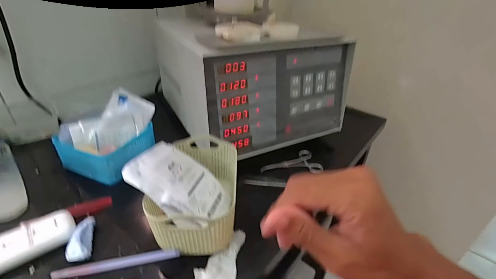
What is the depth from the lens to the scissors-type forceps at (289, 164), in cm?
52.7
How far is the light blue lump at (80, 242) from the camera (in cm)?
32.8
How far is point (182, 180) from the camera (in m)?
0.36
